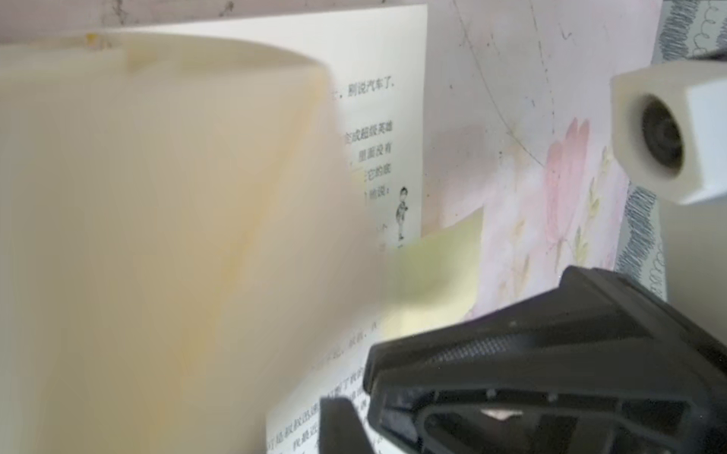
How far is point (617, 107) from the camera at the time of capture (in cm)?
16.1

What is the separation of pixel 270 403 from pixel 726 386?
0.421ft

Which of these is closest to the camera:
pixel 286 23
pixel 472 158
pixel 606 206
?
pixel 286 23

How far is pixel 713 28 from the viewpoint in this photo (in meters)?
0.620

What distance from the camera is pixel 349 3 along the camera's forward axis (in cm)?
17.1

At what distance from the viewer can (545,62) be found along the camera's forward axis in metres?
0.334

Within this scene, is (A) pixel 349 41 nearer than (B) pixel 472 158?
Yes

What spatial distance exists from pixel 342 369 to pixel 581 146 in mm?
319

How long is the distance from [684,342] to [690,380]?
16mm

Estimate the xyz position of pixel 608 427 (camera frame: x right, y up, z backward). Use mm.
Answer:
(65, -49, -160)

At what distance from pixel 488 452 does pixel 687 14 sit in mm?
646

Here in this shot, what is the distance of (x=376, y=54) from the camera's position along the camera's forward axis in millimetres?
178

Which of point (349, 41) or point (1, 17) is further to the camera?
point (349, 41)

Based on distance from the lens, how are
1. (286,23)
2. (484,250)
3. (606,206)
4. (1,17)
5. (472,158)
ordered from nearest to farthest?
1. (1,17)
2. (286,23)
3. (472,158)
4. (484,250)
5. (606,206)

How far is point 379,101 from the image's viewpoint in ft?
0.603

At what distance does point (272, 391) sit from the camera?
6.86 inches

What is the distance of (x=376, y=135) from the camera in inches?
7.34

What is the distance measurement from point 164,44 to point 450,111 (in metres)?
0.160

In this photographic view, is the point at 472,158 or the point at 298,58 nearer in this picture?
the point at 298,58

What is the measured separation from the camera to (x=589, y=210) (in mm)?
504

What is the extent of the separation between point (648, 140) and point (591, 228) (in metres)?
0.390

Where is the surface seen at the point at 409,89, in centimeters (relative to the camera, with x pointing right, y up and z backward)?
(1.7, 5.1, -19.7)

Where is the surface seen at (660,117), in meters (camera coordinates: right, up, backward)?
(0.081, 0.030, -0.150)
